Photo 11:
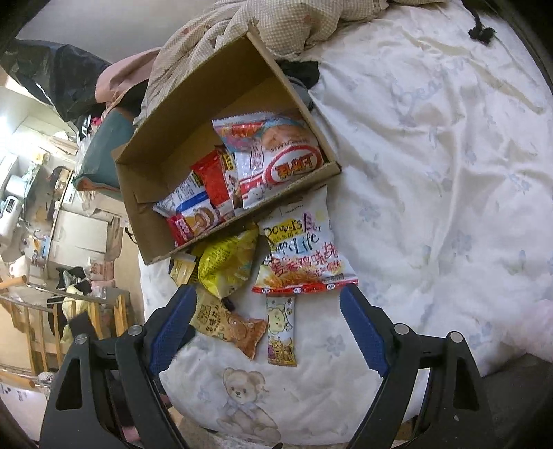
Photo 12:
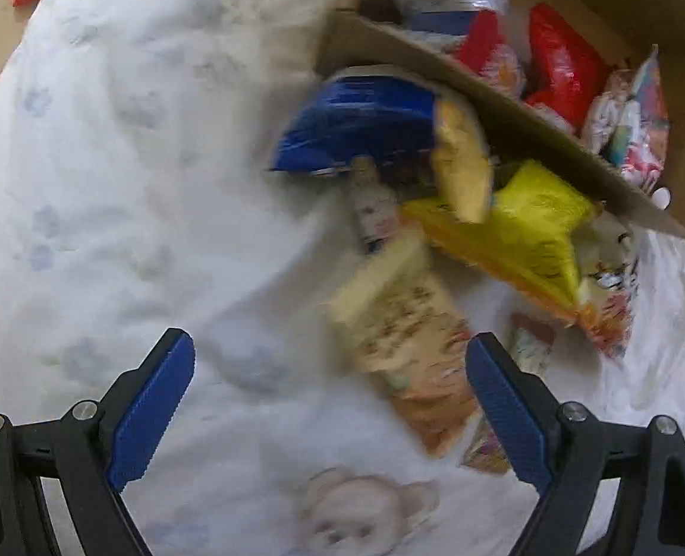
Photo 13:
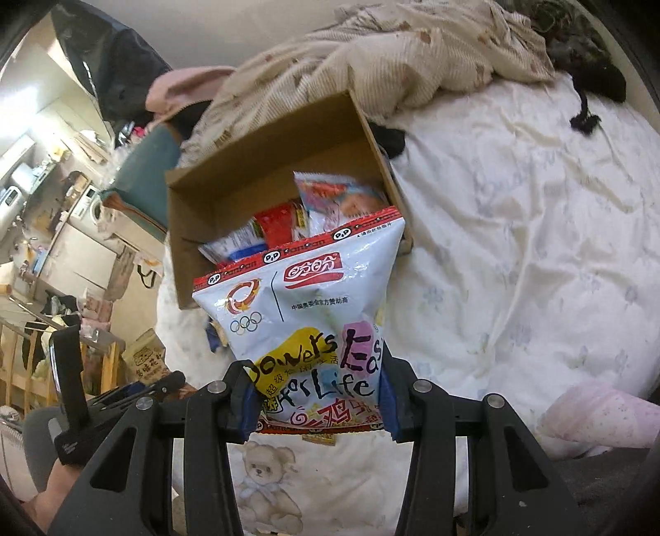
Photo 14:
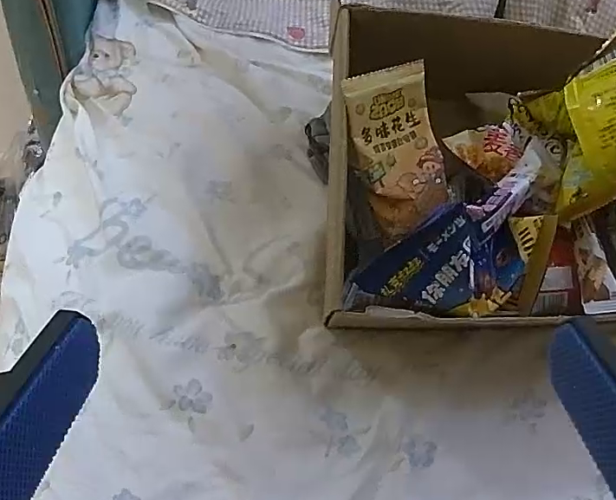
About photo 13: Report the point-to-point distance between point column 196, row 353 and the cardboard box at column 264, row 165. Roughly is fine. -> Just about 0.31 m.
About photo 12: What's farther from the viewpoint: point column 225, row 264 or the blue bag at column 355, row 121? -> Point column 225, row 264 is the more distant one.
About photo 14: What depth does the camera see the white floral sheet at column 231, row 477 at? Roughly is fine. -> Close to 0.28 m.
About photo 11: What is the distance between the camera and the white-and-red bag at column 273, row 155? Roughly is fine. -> Roughly 0.21 m.
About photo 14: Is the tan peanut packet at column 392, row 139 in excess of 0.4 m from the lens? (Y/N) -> N
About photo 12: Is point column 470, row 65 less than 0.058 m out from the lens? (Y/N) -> N
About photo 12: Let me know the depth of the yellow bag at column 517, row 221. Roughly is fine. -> Approximately 0.14 m.
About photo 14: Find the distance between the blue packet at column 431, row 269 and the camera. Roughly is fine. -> I'd estimate 0.28 m.
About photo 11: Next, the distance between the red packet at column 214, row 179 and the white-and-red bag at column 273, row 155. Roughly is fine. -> About 0.09 m.
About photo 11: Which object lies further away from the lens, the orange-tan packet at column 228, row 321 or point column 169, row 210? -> Point column 169, row 210 is the farther one.
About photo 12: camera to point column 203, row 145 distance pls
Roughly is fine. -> 0.16 m, roughly.
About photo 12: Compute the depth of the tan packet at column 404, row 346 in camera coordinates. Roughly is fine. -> The tan packet at column 404, row 346 sits about 0.16 m away.
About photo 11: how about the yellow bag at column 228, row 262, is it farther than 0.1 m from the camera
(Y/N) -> Y
